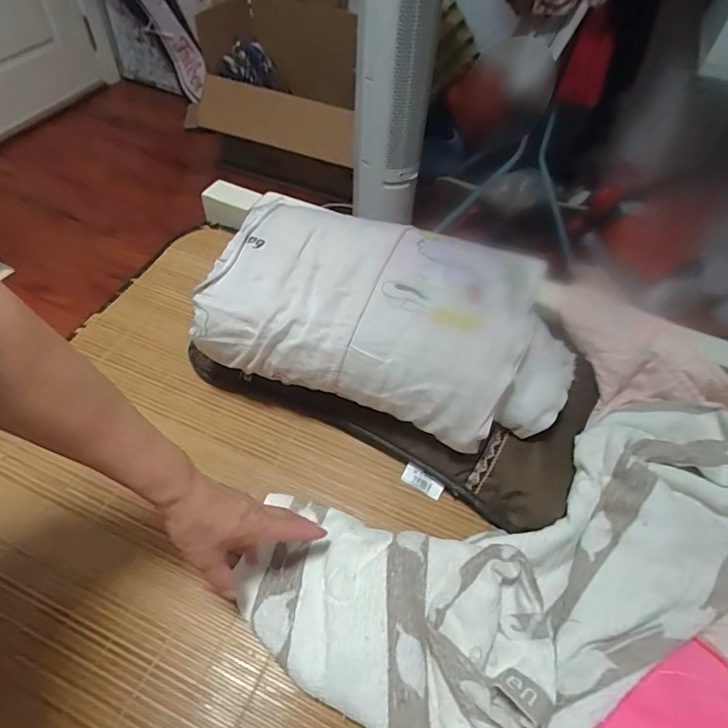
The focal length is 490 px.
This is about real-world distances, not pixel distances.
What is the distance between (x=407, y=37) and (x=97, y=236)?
3.221ft

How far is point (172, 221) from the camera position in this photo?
146.3cm

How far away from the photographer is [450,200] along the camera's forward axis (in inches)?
61.26

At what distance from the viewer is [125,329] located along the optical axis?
0.712m

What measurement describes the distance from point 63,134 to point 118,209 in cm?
49.2

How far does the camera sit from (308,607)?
0.477 m

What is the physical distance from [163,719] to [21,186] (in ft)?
5.174

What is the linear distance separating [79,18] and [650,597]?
87.15 inches

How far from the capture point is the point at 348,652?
448 millimetres

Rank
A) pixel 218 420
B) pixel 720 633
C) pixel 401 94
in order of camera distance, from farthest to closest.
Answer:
pixel 401 94
pixel 218 420
pixel 720 633

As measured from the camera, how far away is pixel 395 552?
0.503 m

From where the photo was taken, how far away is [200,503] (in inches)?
15.96

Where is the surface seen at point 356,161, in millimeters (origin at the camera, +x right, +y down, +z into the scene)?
(-21, -533, 1283)

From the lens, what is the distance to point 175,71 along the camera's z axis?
1700mm

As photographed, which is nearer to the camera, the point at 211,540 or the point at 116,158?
the point at 211,540

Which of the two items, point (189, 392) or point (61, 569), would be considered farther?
point (189, 392)

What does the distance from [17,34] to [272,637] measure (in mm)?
2040

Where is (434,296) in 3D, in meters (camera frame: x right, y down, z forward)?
(0.079, -0.076, 0.543)

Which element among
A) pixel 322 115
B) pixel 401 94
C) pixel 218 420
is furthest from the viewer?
pixel 322 115

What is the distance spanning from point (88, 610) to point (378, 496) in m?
0.325

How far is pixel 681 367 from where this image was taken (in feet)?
1.992

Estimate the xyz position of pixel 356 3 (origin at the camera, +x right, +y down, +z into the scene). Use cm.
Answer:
(-1.9, -96.6, 130.4)
